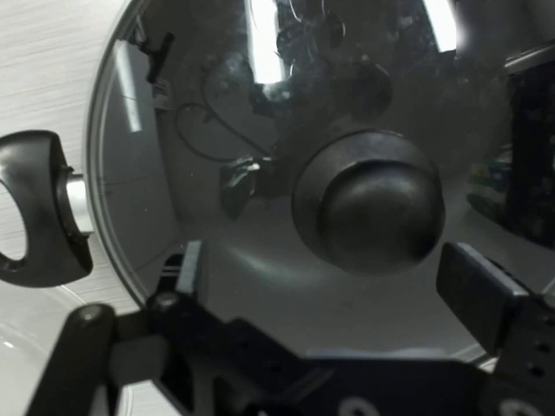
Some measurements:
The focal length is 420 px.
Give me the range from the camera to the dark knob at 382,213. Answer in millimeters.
roughly 153 mm
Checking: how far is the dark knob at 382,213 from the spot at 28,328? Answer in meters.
roughly 0.284 m
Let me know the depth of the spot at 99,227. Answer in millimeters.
roughly 209 mm
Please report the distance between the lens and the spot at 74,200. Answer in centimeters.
roughly 20.9 cm
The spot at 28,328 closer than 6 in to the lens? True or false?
false
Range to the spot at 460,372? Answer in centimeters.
roughly 9.7 cm
